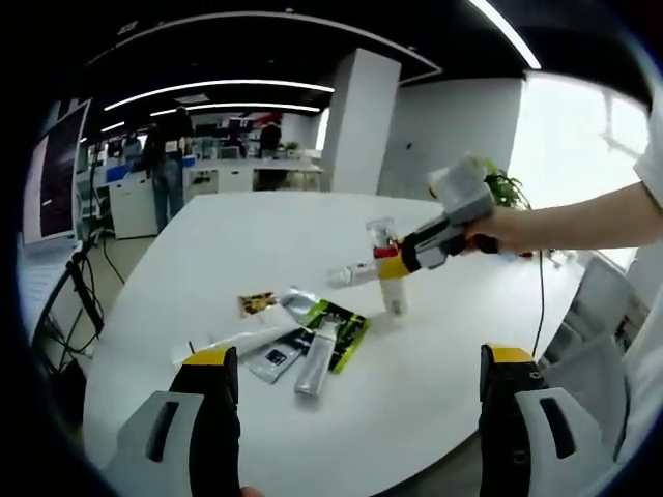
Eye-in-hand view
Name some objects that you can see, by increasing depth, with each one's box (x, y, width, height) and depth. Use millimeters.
1. white desk: [84, 193, 497, 304], 227 mm
2. silver packet: [246, 342, 55, 42], 238 mm
3. white tube: [171, 304, 128, 64], 258 mm
4. clear plastic bottle: [367, 217, 41, 100], 310 mm
5. green black packet: [279, 287, 91, 87], 338 mm
6. silver packet: [278, 287, 43, 34], 358 mm
7. clear plastic bottle: [327, 261, 51, 27], 425 mm
8. green potted plant: [485, 159, 46, 51], 816 mm
9. white desk: [182, 158, 140, 40], 1913 mm
10. black monitor screen: [195, 124, 23, 13], 3674 mm
11. green potted plant: [284, 141, 15, 16], 4598 mm

